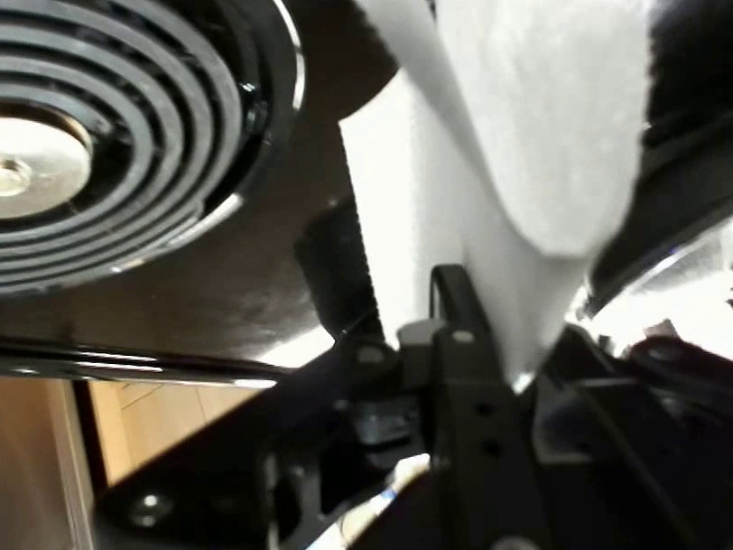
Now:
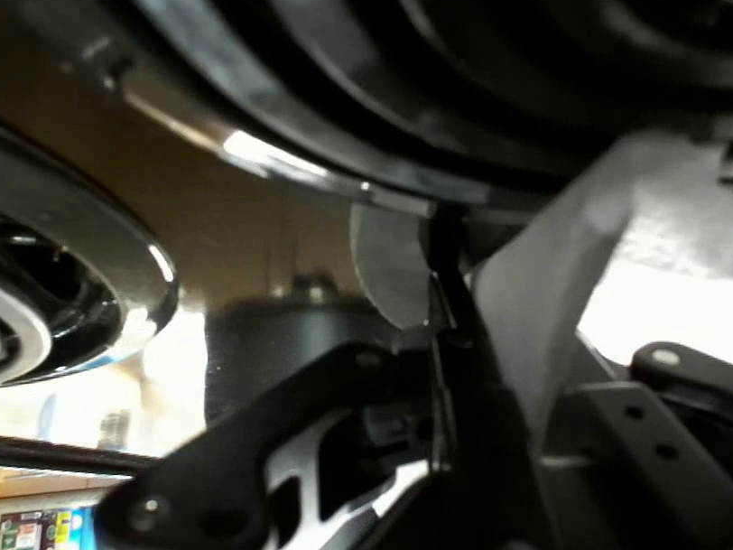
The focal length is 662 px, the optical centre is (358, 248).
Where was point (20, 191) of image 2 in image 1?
out of view
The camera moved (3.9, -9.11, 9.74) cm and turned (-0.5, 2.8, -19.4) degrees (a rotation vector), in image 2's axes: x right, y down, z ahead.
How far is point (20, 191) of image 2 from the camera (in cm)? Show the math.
Match in image 1: out of view, so can't triangulate
Estimated depth ≈ 11.2 cm
